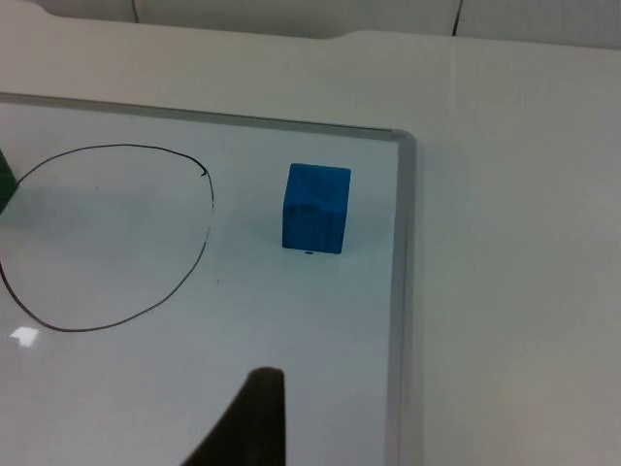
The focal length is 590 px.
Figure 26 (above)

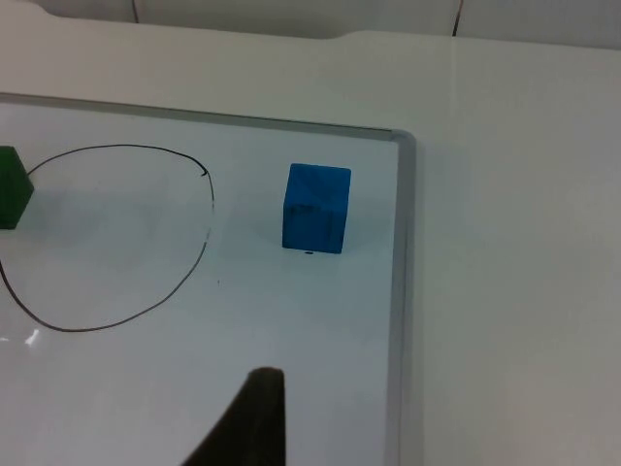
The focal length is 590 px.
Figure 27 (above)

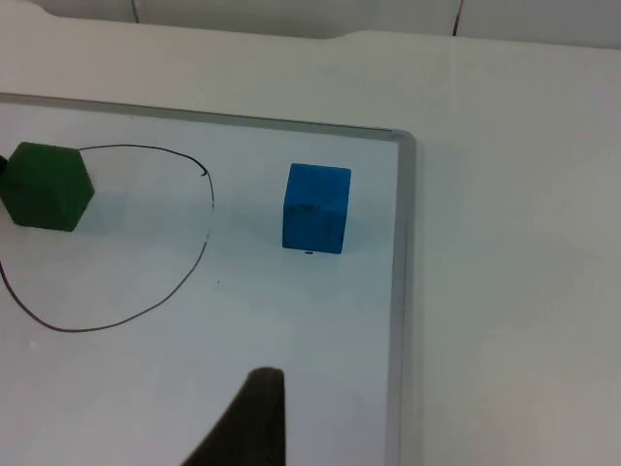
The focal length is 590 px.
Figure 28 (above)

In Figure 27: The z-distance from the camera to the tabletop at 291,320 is 438mm.
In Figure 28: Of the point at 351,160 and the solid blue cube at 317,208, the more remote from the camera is the point at 351,160.
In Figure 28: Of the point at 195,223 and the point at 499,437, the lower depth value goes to the point at 499,437.
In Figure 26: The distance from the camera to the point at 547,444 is 383mm.
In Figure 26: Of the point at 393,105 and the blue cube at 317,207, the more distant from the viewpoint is the point at 393,105.
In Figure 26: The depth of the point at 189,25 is 755mm.
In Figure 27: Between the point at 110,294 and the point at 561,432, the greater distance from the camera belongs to the point at 110,294.
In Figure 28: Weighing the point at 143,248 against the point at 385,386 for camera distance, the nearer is the point at 385,386.
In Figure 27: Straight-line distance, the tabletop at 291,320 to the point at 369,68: 349mm.
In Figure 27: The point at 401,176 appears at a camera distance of 544mm.
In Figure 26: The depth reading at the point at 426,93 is 631mm.
